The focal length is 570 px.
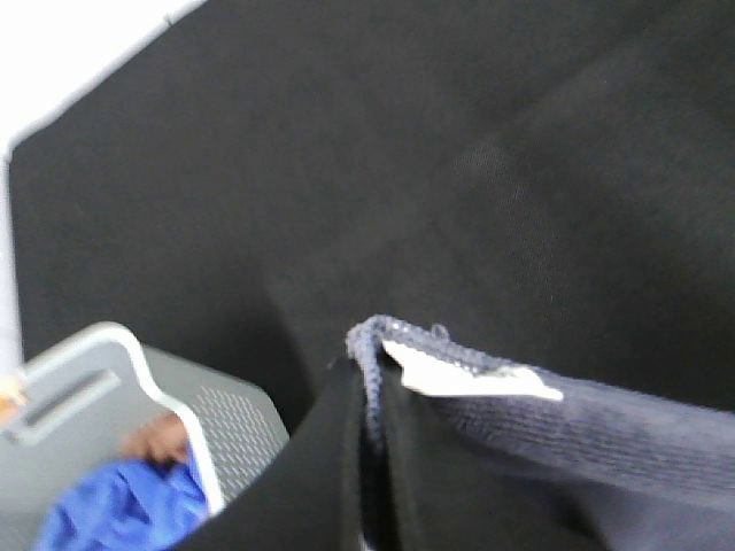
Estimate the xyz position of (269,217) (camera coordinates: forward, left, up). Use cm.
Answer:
(62.6, 10.6, 3.6)

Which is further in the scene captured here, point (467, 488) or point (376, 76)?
point (376, 76)

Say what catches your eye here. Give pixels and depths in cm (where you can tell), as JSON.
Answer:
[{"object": "white tag", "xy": [471, 377]}, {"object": "blue cloth", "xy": [116, 505], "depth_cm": 44.4}]

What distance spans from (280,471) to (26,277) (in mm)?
807

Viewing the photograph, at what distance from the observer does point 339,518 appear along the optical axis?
6.4cm

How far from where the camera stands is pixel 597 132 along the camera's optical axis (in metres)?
0.51

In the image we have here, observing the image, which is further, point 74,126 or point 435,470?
point 74,126

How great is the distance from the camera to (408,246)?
0.55 m

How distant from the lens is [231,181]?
0.67 metres

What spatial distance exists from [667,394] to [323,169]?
1.268 ft

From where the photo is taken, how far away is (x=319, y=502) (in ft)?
0.22

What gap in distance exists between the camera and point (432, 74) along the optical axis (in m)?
0.60

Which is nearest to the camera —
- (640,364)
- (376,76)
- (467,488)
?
(467,488)

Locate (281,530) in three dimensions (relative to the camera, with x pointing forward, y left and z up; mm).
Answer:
(61, 9, -30)

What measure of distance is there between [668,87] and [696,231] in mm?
133

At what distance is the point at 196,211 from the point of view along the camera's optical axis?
0.67 m

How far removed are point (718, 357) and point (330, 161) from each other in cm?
39.9

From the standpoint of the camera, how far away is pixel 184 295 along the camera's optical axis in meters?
0.64
